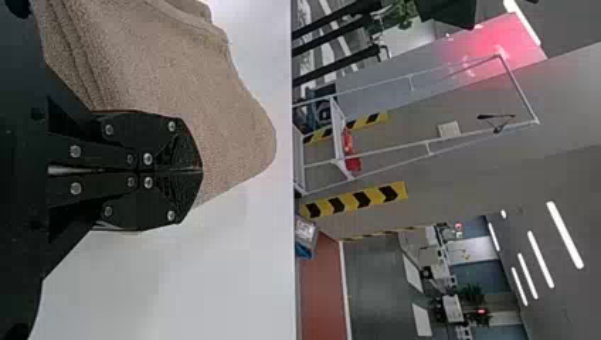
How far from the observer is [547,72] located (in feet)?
6.267

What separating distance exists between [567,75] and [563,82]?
0.173 feet

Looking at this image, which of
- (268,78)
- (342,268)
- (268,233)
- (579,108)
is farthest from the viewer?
(342,268)

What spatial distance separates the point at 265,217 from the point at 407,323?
5.608 metres

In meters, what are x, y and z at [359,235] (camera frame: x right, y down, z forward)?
(0.488, 0.606, 2.772)

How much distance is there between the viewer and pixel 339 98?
265.4cm

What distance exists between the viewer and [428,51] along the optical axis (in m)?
2.492

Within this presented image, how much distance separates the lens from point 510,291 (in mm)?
12523

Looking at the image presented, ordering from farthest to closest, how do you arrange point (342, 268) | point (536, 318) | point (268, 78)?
point (536, 318)
point (342, 268)
point (268, 78)

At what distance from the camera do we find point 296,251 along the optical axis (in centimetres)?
211.3

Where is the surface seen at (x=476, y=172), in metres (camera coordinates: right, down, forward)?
(1.056, 0.021, 1.881)

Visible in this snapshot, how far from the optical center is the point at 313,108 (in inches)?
108.38

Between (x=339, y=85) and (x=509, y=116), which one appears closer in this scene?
(x=509, y=116)

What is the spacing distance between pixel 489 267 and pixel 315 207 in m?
13.992

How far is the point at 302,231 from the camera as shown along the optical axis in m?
2.095

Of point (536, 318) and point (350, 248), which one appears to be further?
point (536, 318)

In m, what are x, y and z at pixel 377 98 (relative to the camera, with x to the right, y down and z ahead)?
(0.584, -0.565, 2.474)

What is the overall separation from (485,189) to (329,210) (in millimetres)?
1063

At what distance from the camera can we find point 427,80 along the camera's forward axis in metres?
2.314

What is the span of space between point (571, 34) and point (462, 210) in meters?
3.312

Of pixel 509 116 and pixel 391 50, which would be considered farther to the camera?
pixel 391 50

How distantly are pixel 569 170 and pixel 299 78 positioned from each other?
5.998 feet

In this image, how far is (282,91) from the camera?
0.531 m
